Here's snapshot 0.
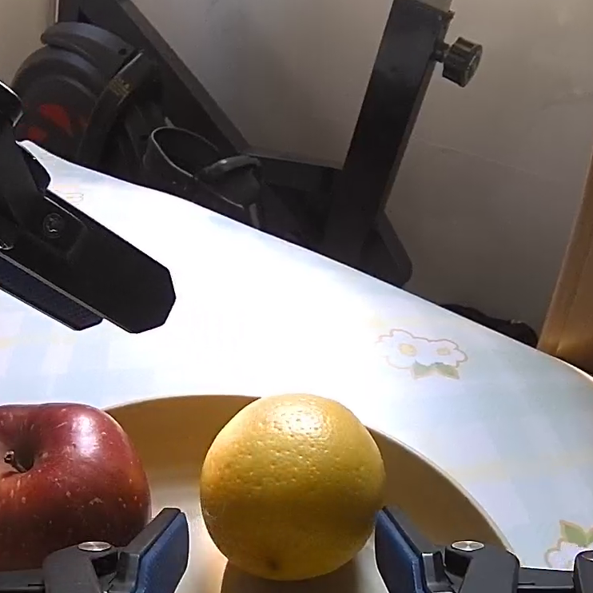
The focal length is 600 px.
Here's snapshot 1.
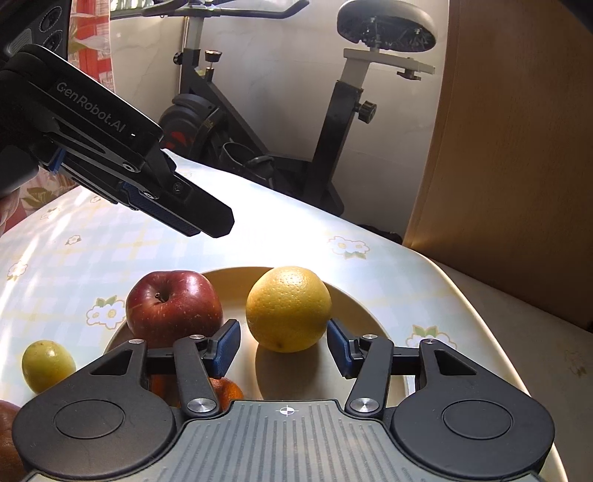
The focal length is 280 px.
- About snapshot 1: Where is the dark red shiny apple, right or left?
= left
